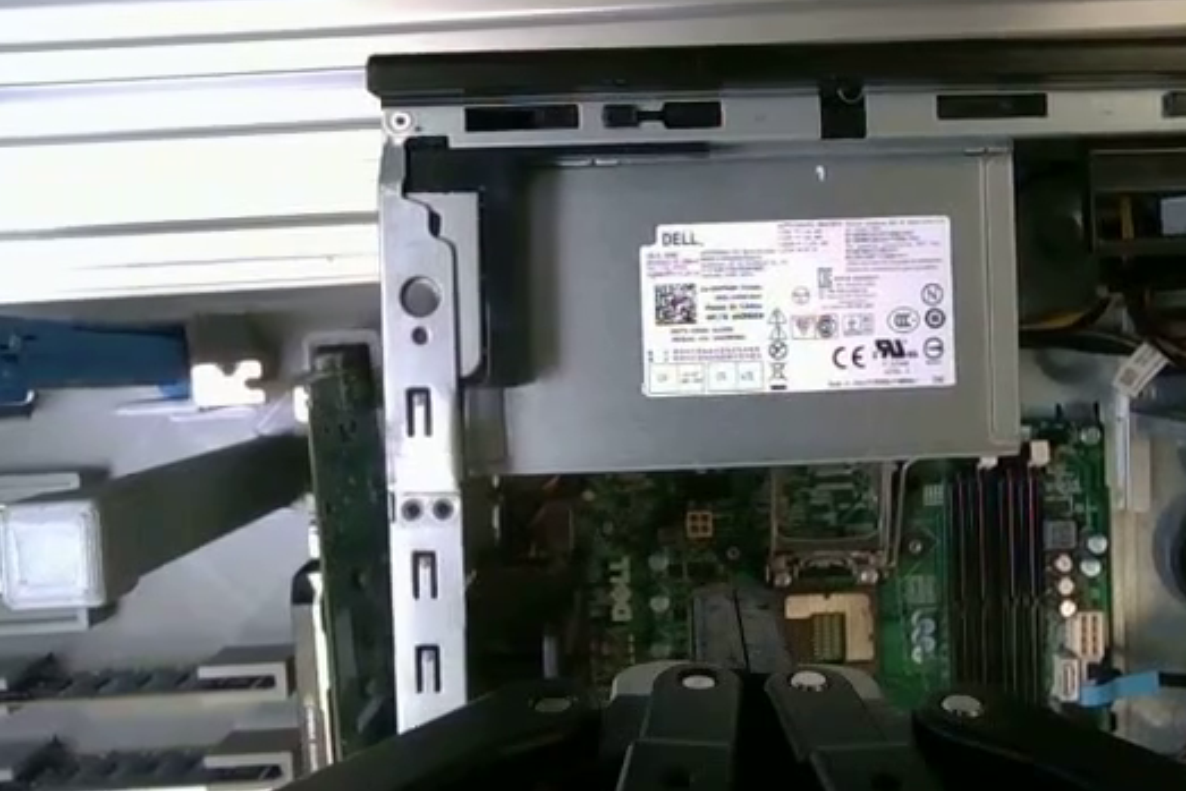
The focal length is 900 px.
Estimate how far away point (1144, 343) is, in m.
0.341
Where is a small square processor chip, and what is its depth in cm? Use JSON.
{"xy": [48, 558], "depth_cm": 23.3}
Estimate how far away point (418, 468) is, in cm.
20.7
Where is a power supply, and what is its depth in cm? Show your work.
Pixel: (751, 318)
Edge pixels: (525, 314), (1012, 294)
Apparent size = sqrt((1012 - 525)^2 + (314 - 294)^2) = 487 px
Real size: about 12.2 cm
Distance = focal length * real size / apparent size = 900 * 12.2 / 487 = 22.5 cm
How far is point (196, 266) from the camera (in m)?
0.376
